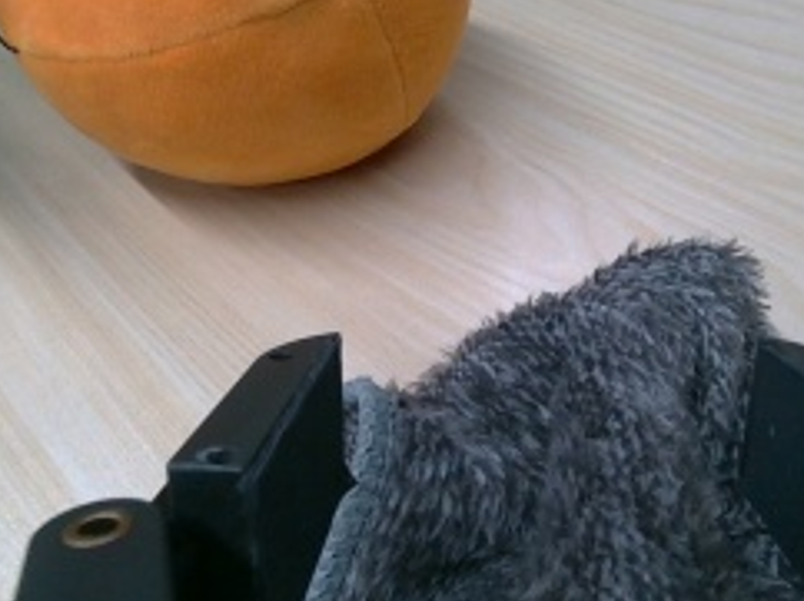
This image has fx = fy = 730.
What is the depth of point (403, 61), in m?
0.187
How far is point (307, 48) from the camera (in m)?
0.172
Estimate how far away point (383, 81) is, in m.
0.187
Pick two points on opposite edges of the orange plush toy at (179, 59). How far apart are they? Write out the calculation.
Physical size ≈ 11.0 cm
Endpoints: (21, 59), (450, 59)
Apparent size = 450 - 21 = 429 px
